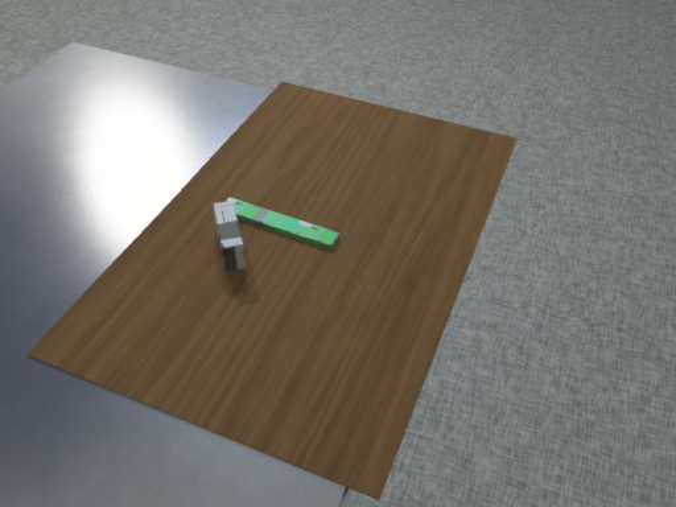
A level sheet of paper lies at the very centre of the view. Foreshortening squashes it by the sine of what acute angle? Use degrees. about 45°
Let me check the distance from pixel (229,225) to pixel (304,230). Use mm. about 72 millimeters
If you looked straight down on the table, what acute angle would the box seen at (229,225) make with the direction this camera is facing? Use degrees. about 16°
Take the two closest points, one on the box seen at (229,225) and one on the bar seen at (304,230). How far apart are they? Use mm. about 8 millimeters
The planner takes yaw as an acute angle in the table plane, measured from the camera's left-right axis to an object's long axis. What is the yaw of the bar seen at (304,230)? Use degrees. about 24°
